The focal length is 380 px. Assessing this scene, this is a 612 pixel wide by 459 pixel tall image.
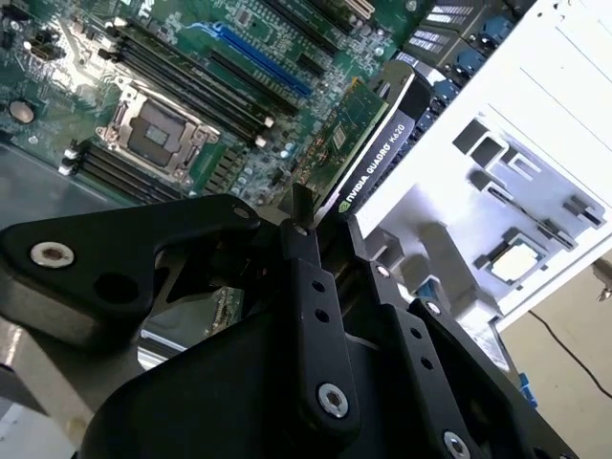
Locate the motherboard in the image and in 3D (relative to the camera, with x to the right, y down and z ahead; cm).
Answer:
(173, 86), at (-11.9, -12.8, 34.0)

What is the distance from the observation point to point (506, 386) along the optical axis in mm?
89

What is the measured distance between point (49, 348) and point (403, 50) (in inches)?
12.96

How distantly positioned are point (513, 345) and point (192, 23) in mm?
1926

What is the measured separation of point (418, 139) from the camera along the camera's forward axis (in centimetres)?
22.2

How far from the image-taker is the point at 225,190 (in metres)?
0.395

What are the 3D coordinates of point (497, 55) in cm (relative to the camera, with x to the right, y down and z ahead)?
(9.9, -8.8, 19.2)

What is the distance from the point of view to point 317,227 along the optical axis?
0.443ft

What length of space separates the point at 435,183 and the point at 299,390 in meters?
0.383

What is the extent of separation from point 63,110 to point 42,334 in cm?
36.7

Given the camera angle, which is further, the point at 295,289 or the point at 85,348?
the point at 295,289

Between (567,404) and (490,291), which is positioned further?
(567,404)

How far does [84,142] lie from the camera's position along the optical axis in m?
0.367

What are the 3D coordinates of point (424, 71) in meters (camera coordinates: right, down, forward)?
(0.079, -0.104, 0.248)

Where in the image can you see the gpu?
(368, 143)

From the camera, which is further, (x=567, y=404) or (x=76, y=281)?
(x=567, y=404)

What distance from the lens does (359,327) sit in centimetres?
10.5

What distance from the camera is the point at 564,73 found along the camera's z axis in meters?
0.356

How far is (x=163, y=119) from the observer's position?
355 mm
